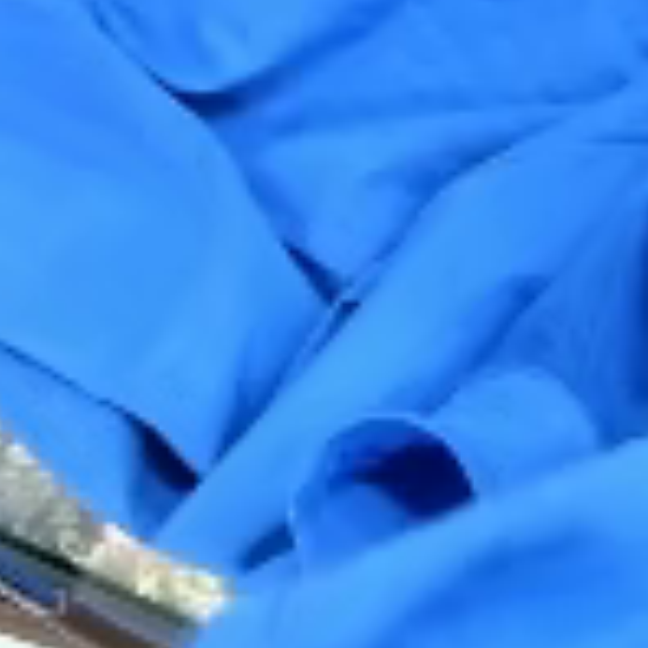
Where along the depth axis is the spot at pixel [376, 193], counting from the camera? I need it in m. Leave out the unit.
0.478
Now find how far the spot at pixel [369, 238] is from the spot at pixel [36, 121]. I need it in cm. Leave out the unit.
11.8
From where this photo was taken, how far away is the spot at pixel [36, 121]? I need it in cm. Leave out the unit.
50.1
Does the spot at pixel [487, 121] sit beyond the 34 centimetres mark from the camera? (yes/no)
yes
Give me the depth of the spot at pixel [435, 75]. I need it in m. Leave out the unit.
0.484
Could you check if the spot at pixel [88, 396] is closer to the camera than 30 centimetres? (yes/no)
no
